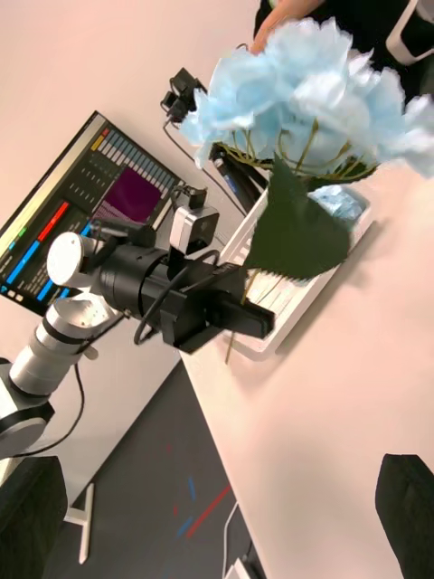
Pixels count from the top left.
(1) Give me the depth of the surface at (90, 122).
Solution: approximately 1.92 meters
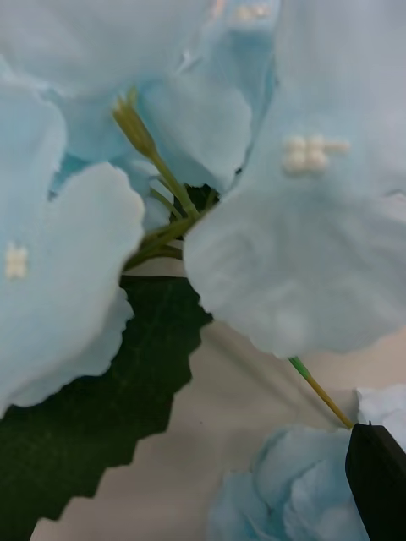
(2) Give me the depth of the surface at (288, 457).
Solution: approximately 0.12 meters
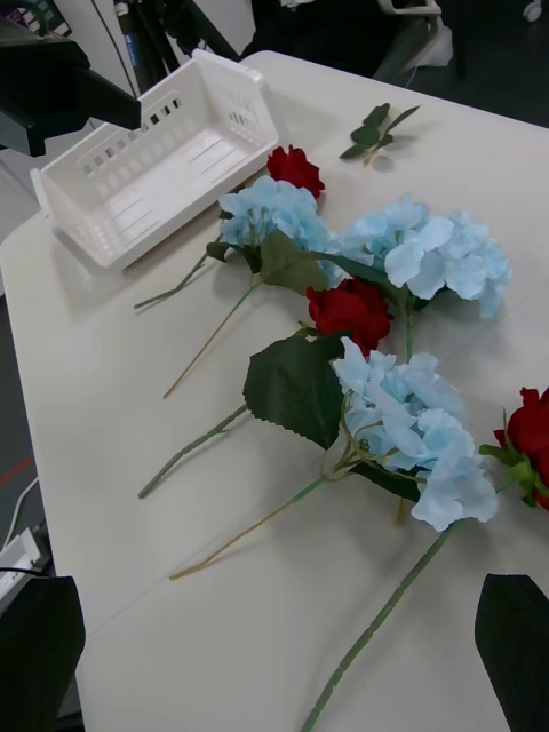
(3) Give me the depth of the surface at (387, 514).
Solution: approximately 0.35 meters
